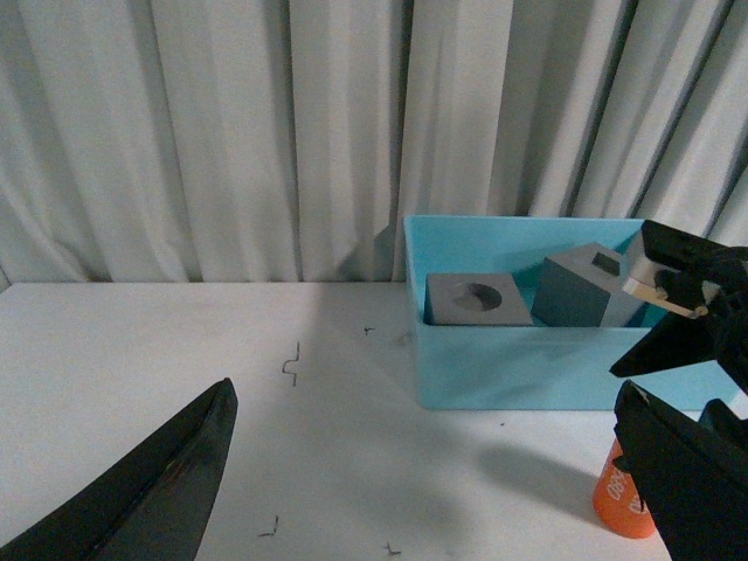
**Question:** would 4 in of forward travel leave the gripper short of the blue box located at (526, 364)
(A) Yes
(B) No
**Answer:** A

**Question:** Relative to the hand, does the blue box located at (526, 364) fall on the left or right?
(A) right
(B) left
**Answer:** A

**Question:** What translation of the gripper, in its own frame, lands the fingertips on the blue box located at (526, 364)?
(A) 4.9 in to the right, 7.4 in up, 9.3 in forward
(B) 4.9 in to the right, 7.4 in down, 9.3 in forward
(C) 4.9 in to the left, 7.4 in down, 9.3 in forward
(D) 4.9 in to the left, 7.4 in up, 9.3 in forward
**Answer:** B

